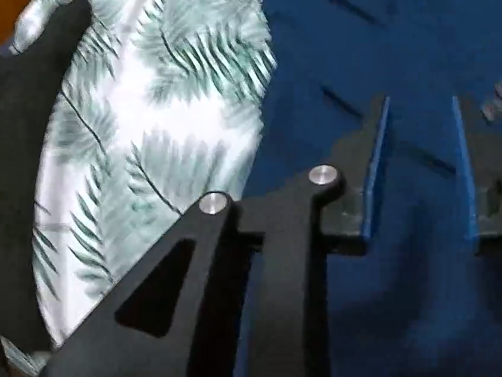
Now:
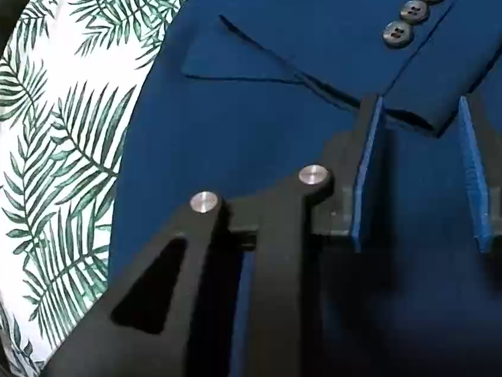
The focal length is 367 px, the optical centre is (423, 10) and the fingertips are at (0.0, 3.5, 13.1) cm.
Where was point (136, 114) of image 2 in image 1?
[248, 181]
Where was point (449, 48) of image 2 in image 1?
out of view
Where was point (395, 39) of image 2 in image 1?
[493, 116]
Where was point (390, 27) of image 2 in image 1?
[488, 102]
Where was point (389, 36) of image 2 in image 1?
[488, 113]
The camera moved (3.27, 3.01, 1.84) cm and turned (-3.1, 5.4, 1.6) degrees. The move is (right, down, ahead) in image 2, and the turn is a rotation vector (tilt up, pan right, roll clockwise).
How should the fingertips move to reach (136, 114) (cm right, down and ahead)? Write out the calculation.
Match in image 1: (248, 181)
Lens distortion: too large to triangulate
Depth ~ 12.7 cm
Right of the camera ~ -13.5 cm
Down from the camera ~ 4.9 cm
Offset = (right, down, depth) - fingertips = (-13.5, 4.9, 12.7) - (0.0, 3.5, 13.1) = (-13.5, 1.4, -0.4) cm
Between the fingers? no
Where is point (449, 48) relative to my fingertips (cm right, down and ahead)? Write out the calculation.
Match in image 1: out of view, so can't triangulate
Depth ~ 16.7 cm
Right of the camera = (x - centre x) * depth / focal length = (449 - 423) * 16.7 / 367 = 1.2 cm
Down from the camera = (y - centre y) * depth / focal length = (48 - 10) * 16.7 / 367 = 1.7 cm
Offset = (right, down, depth) - fingertips = (1.2, 1.7, 16.7) - (0.0, 3.5, 13.1) = (1.2, -1.8, 3.6) cm
Between the fingers? no
